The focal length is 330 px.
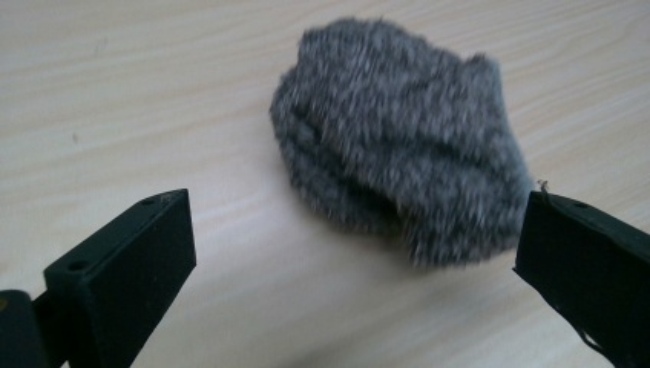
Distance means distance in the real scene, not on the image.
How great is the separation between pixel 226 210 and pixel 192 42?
13.9cm

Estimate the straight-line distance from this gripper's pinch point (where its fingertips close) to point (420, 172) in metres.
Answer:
0.034

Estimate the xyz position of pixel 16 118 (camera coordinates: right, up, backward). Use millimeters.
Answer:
(-174, 37, -187)

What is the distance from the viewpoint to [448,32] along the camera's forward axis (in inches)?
10.05

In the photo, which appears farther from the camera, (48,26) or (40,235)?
(48,26)

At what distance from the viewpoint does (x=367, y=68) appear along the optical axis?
0.476 feet

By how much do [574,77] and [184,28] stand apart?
0.283 meters

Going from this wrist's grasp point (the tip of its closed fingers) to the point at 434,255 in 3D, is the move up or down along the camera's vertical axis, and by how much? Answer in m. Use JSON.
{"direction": "down", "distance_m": 0.023}

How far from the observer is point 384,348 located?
5.34 inches

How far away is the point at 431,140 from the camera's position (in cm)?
12.8

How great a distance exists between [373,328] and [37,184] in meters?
0.177

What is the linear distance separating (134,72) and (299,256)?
0.538ft

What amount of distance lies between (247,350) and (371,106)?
11.0 cm

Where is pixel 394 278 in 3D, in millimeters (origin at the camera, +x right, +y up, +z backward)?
(33, -43, -151)

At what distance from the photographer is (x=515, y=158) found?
128 millimetres

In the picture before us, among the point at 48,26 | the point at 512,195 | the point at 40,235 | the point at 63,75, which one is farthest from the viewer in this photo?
the point at 48,26

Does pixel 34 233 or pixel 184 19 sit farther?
pixel 184 19

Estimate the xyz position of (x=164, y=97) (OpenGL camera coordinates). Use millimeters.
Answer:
(-97, 53, -202)

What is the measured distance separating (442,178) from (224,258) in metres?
0.101

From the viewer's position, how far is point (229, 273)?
0.485ft

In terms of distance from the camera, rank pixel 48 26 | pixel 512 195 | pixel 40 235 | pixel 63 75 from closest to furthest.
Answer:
pixel 512 195, pixel 40 235, pixel 63 75, pixel 48 26

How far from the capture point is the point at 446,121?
0.129 metres

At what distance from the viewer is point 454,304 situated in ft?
0.482

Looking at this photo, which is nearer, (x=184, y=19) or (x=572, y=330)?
(x=572, y=330)

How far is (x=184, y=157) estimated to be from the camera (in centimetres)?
18.0

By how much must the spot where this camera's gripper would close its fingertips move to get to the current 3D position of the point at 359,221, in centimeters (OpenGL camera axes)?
(0.6, -1.1, -4.0)

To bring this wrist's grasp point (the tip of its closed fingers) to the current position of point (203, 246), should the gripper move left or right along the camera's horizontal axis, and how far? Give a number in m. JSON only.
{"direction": "left", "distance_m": 0.067}
